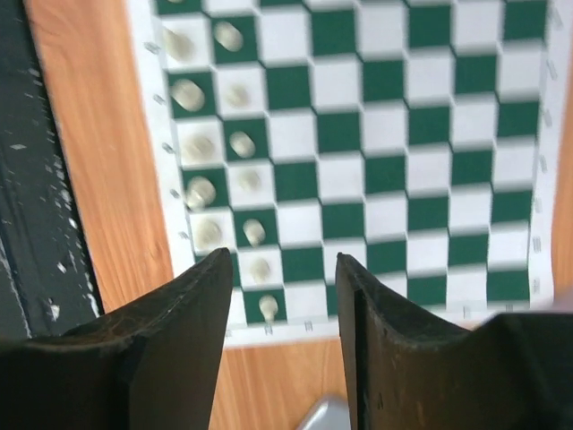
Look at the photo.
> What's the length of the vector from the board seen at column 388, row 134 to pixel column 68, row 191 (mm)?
Roughly 265 mm in a straight line.
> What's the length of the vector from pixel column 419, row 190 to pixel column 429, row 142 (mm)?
Roughly 40 mm in a straight line.
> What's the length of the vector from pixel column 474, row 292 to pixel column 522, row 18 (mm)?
Roughly 231 mm in a straight line.
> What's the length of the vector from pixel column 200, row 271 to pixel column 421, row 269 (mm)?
Roughly 266 mm in a straight line.
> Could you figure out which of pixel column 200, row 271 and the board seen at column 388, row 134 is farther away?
It would be the board seen at column 388, row 134.
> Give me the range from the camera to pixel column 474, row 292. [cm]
Maybe 34.8 cm.
